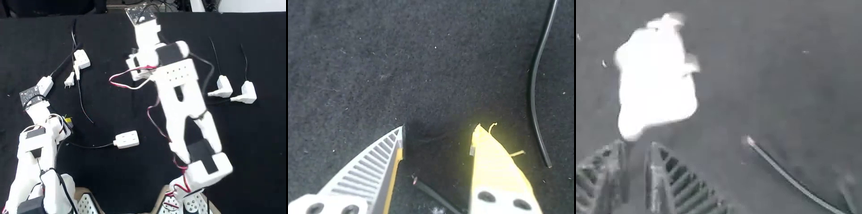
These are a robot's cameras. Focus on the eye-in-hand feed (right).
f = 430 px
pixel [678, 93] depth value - 254 mm
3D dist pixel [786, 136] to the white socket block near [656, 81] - 84 mm
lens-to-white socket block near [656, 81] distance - 252 mm
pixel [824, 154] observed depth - 265 mm
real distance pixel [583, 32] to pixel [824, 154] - 160 mm
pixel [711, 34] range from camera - 256 mm
